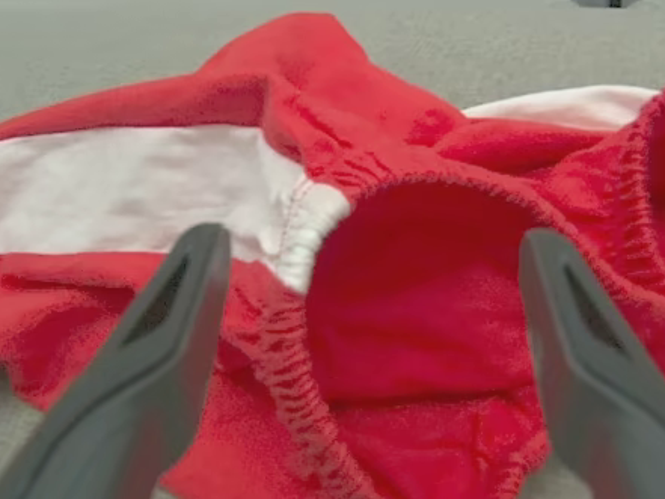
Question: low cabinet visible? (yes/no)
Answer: no

Question: Where in the image do you see the shorts, and how far from the camera (in cm)?
Answer: <53, 195>, 22 centimetres

